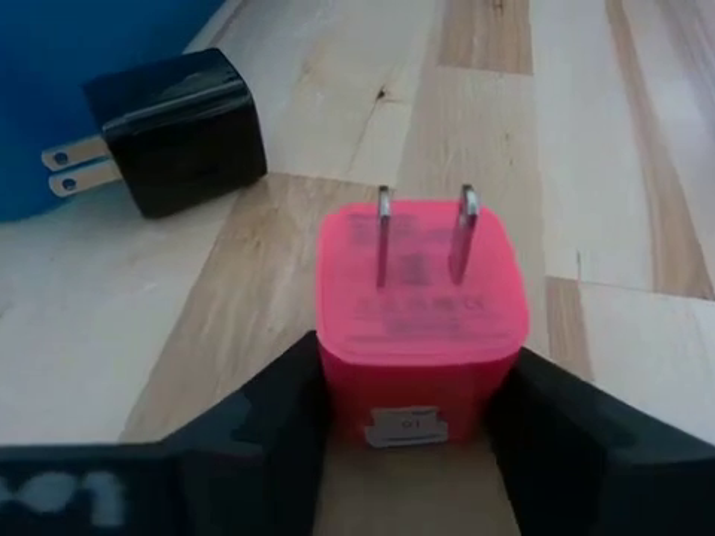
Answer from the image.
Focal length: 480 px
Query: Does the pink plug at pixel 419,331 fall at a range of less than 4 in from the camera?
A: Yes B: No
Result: A
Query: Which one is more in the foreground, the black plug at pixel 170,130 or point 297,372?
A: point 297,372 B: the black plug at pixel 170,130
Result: A
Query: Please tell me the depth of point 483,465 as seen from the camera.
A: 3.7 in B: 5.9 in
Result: A
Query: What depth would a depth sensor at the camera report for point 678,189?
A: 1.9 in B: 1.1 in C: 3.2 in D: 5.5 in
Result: D
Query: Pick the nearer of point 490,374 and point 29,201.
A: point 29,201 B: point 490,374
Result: B
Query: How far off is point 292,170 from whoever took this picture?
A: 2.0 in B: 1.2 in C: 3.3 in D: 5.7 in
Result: D
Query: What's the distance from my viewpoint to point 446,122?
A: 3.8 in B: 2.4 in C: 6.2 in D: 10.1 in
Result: C
